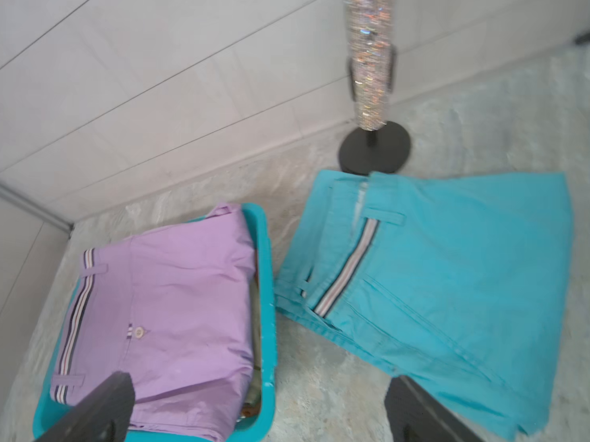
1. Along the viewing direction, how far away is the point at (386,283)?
33.0 centimetres
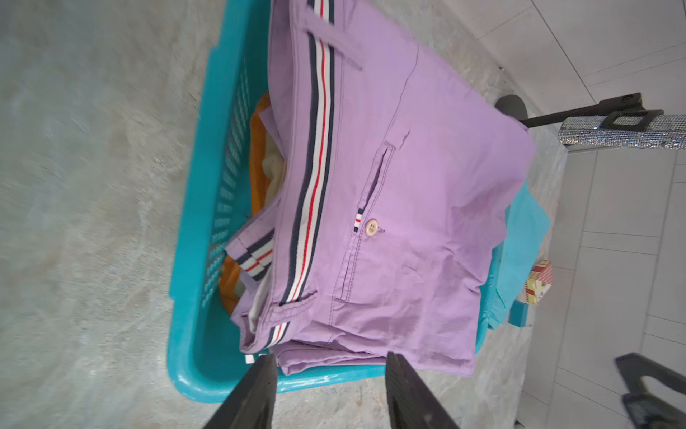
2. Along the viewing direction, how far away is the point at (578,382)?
59.3 centimetres
